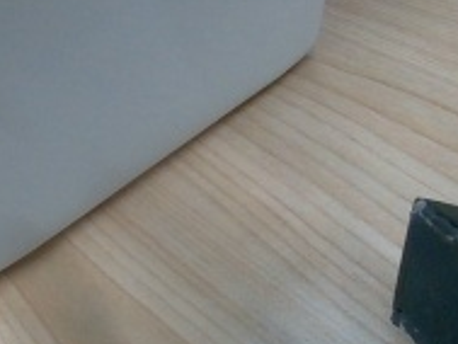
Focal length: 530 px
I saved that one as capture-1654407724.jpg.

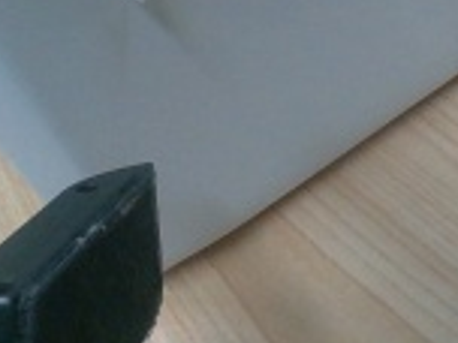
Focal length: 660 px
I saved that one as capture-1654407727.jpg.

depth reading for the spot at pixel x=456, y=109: 0.160 m
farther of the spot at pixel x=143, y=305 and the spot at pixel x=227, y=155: the spot at pixel x=227, y=155
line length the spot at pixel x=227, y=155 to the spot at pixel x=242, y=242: 0.026 m
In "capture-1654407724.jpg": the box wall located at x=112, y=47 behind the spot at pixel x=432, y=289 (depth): 0.034 m
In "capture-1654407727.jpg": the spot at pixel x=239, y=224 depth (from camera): 0.150 m
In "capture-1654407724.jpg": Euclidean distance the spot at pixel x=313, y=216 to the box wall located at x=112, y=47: 0.071 m
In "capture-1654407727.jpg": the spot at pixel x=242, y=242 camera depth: 0.152 m
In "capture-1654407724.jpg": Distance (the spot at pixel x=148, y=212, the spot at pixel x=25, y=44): 0.063 m
